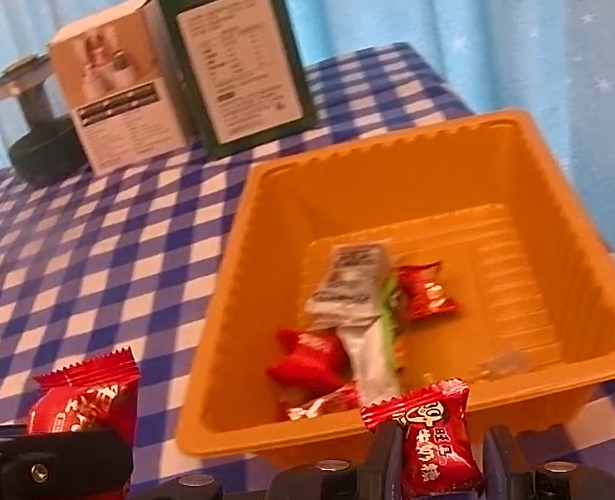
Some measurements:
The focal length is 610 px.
* **depth order the smaller red candy at (432,443) vs point (398,328) - farther:** point (398,328)
* **point (603,345) camera depth (mm):** 258
* **spatial distance point (119,100) to the smaller red candy at (432,443) (mm):** 680
* **range to point (125,154) (mm):** 756
